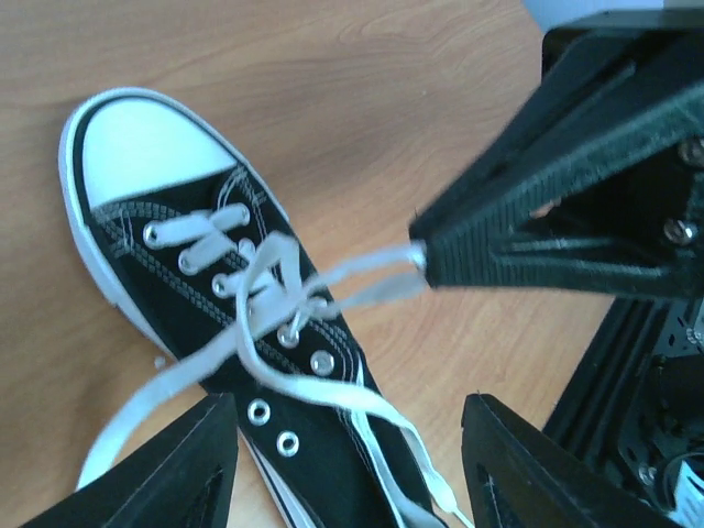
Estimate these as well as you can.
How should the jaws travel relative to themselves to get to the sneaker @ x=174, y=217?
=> 72 mm to the left, 16 mm up, 94 mm forward
